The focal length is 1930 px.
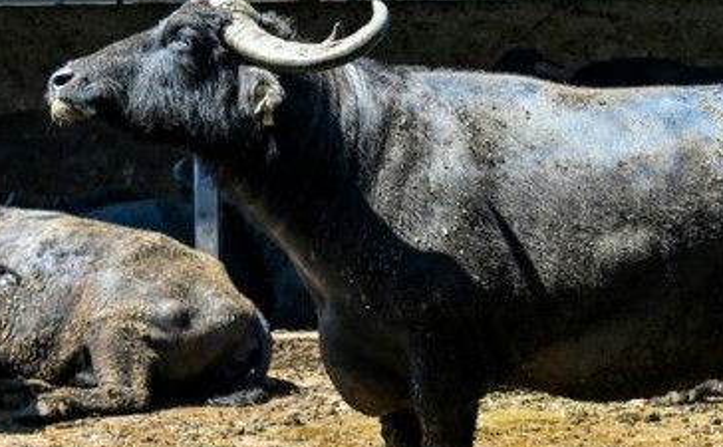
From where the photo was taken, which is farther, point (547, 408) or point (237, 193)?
point (547, 408)

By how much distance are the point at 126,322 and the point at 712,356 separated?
5.86m

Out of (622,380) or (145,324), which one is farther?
(145,324)

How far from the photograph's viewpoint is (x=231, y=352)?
1278 centimetres

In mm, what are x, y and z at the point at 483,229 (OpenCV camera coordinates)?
(475, 23, 7494)

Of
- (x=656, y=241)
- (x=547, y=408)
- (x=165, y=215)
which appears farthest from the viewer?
(x=165, y=215)

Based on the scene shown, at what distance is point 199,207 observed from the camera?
47.4 ft

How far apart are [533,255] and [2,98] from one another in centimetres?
1146

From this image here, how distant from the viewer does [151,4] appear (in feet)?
58.5

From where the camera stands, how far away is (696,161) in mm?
7569

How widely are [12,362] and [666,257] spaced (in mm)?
6853

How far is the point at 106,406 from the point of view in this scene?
1215cm

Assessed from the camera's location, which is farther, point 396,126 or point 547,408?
point 547,408

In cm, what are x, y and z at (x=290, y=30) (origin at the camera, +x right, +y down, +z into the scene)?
(-29, -79, 790)

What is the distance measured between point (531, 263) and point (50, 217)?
7463 millimetres

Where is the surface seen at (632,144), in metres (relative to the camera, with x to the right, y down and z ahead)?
(1.08, -0.32, 7.68)

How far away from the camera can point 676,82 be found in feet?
54.4

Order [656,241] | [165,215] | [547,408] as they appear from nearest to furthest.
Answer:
[656,241]
[547,408]
[165,215]

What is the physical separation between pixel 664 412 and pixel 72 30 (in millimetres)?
8351

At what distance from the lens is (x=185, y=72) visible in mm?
7579

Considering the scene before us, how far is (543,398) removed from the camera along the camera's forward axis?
12.2 metres

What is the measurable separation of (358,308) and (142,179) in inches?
435

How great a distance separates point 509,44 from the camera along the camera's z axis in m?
17.9
